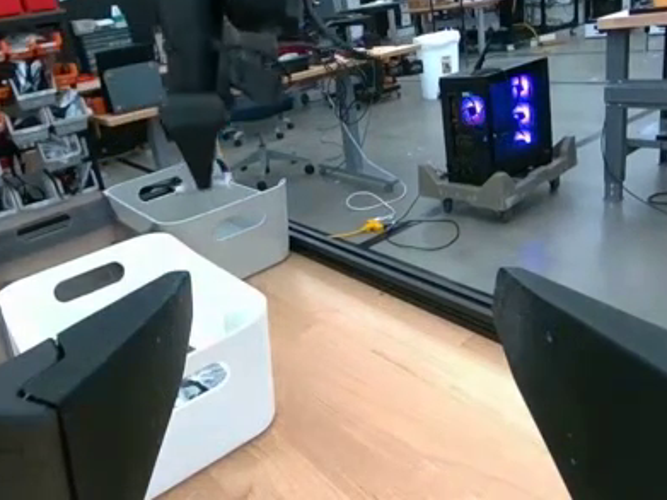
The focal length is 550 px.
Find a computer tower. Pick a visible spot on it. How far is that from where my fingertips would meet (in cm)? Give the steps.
Where the fingertips would meet: at (341, 288), depth ≈ 10.9 cm
Computer tower: at (495, 99), depth ≈ 246.2 cm
Ahead = object depth - fingertip depth = 246.2 - 10.9 = 235.3 cm
Right of the fingertips ≈ 91.9 cm
Down from the fingertips ≈ -44.2 cm
Total distance = sqrt(ahead^2 + right^2 + down^2) = sqrt(235.3^2 + 91.9^2 + (-44.2)^2) = 256.4 cm
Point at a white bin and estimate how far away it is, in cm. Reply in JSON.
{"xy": [439, 53], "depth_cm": 394.7}
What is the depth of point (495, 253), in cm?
213.7
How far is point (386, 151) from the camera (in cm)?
354.6
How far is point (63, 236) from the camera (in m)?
0.610
